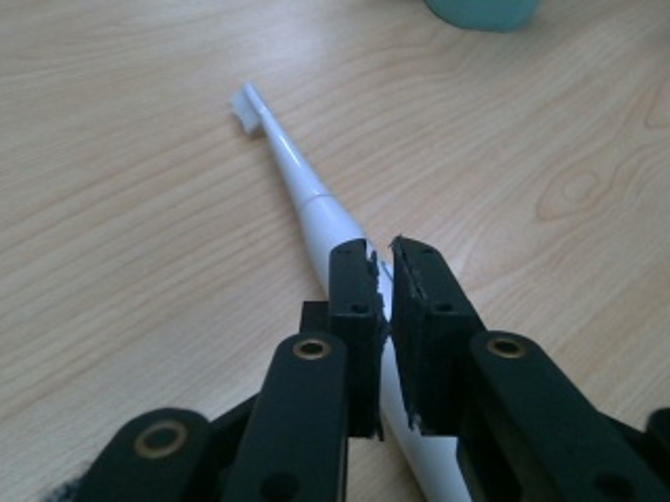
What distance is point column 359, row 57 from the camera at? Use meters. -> 0.253 meters.
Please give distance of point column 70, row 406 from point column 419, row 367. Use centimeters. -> 12.8 centimeters.
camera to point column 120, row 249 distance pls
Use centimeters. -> 18.0 centimeters.
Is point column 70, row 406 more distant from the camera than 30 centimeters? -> No.
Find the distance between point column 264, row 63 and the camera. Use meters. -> 0.245 meters.
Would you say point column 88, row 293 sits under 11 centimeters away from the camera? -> No.
